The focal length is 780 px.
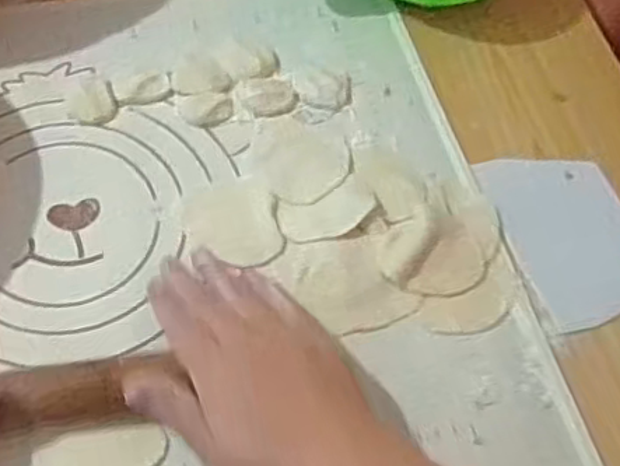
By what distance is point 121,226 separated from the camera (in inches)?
19.04

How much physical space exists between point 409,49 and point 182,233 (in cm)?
22.9

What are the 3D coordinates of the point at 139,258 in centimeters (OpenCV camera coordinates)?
(-10.5, 1.5, 47.2)

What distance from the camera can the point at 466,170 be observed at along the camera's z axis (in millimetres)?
544

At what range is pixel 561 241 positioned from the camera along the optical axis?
0.531m

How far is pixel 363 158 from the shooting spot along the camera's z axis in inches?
21.12

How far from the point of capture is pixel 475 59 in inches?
23.61

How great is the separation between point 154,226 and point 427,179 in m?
0.178

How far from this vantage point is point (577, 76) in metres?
0.604

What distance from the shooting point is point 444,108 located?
1.881 feet

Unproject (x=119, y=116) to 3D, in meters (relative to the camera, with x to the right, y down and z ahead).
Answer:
(-0.131, -0.080, 0.523)

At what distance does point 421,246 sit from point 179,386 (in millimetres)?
179

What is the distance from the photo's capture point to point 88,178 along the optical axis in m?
0.495

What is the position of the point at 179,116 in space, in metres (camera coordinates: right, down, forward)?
(-0.090, -0.080, 0.531)

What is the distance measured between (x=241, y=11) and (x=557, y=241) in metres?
0.269

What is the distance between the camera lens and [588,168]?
54.9 centimetres
